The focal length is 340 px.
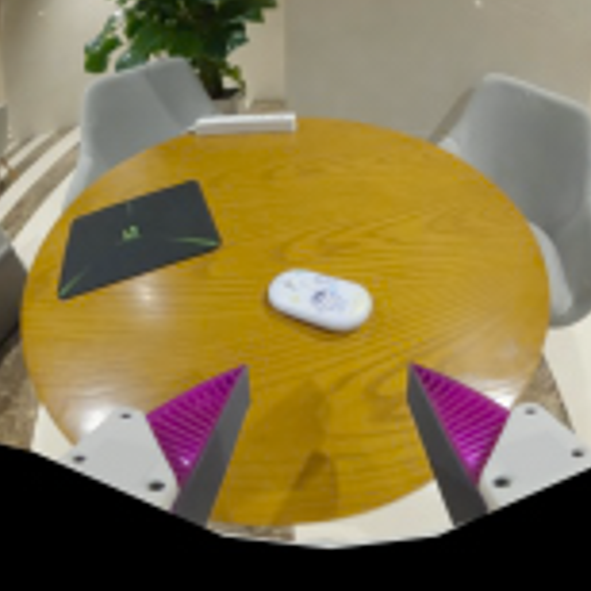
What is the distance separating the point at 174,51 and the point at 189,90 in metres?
0.364

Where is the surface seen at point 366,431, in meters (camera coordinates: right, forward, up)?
(0.056, 0.260, -0.115)

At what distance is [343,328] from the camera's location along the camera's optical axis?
31.9cm

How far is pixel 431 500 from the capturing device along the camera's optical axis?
84.9cm

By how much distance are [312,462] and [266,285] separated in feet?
0.653

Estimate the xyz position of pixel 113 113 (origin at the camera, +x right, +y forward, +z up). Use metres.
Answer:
(-0.724, 1.002, 0.653)

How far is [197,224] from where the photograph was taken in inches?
17.85

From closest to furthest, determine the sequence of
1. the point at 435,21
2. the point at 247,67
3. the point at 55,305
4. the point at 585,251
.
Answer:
the point at 55,305 → the point at 585,251 → the point at 435,21 → the point at 247,67

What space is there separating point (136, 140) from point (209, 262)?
3.346ft

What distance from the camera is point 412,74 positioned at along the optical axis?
0.957 metres

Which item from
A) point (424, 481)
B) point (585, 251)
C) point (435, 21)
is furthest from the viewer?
point (435, 21)

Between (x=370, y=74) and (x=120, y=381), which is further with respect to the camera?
(x=370, y=74)

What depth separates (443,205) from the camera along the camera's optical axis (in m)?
0.469

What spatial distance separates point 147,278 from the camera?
38.9cm

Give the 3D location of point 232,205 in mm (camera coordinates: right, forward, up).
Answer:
(-97, 487, 133)

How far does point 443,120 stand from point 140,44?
1.356 m

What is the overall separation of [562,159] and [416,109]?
58.4 centimetres

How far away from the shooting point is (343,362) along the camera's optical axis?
0.306 meters

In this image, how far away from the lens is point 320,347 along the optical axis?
12.54 inches

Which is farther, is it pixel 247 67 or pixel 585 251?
pixel 247 67

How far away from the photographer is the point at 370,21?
81.8cm

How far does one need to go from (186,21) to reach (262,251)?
1643 millimetres
